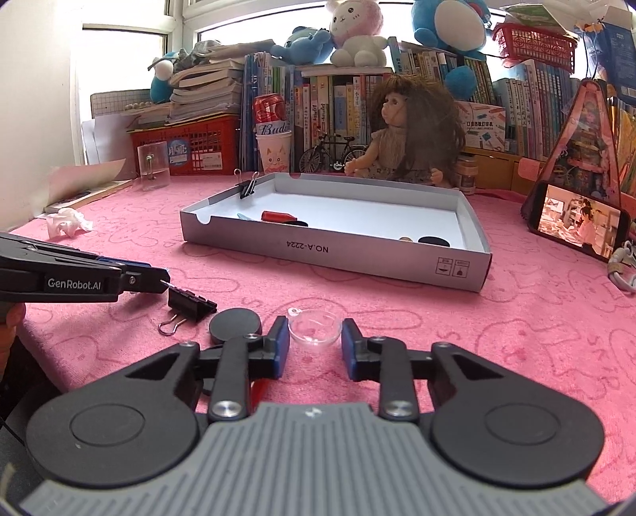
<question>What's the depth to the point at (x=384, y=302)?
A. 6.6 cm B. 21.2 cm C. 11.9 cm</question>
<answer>B. 21.2 cm</answer>
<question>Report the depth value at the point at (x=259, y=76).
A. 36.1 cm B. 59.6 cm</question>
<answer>B. 59.6 cm</answer>
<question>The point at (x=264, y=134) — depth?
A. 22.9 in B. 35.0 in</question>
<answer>A. 22.9 in</answer>
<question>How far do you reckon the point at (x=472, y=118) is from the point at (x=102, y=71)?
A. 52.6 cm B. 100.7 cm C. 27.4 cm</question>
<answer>B. 100.7 cm</answer>
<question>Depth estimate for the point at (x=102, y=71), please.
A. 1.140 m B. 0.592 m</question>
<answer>B. 0.592 m</answer>
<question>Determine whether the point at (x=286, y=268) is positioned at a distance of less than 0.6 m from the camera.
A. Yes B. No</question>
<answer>A. Yes</answer>
